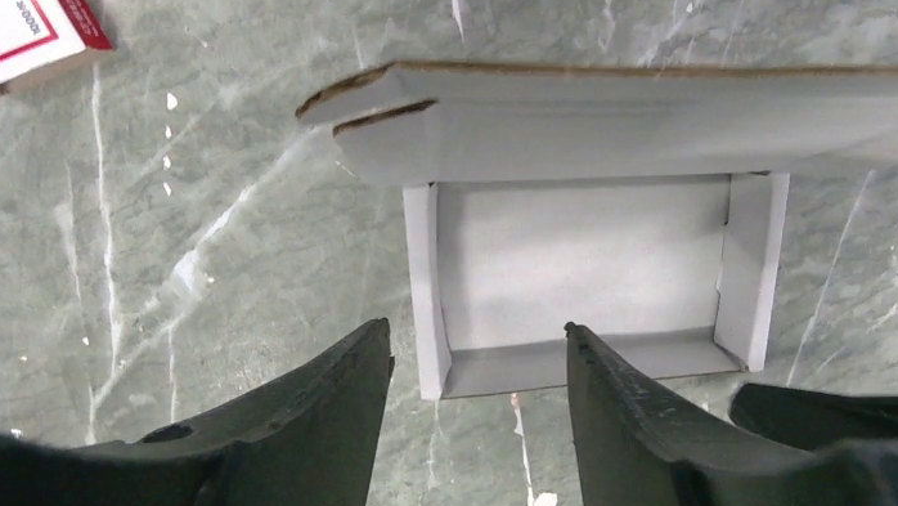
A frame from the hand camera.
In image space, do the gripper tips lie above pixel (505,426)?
yes

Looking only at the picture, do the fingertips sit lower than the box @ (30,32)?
yes

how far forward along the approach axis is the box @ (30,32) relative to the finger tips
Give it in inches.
2.9

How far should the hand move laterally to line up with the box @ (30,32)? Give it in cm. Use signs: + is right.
-13.4

